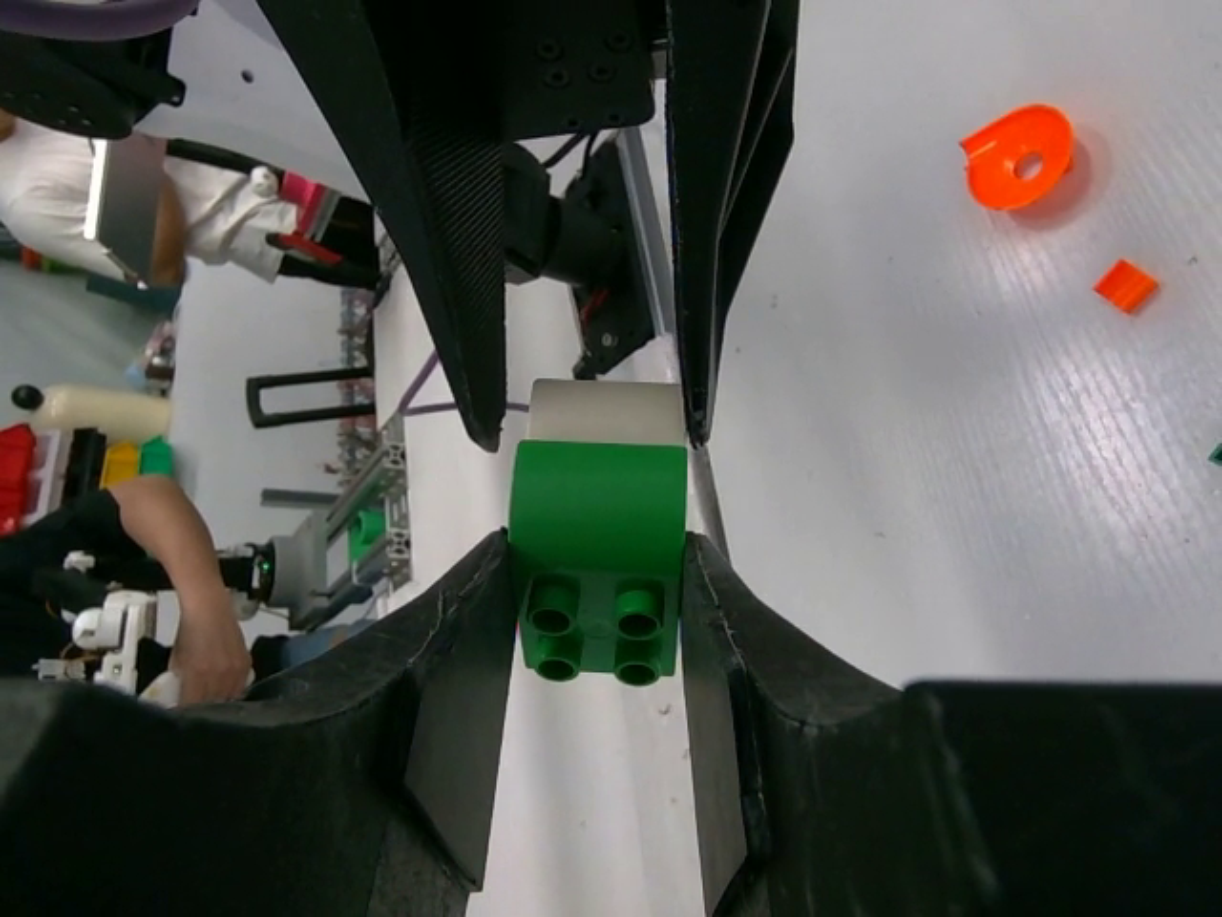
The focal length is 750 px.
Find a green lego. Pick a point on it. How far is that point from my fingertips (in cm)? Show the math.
Where the fingertips would meet: pixel (599, 548), depth ≈ 14.9 cm
Green lego: pixel (596, 507), depth ≈ 13.3 cm
Forward = object depth − fingertip depth = 13.3 − 14.9 = -1.6 cm
Right of the fingertips ≈ 0.0 cm
Down from the fingertips ≈ -0.9 cm
Total distance = √(forward² + right² + down²) = √((-1.6)² + 0.0² + (-0.9)²) = 1.8 cm
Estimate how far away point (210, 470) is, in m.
2.146
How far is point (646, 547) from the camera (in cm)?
13.3
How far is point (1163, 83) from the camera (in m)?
0.307
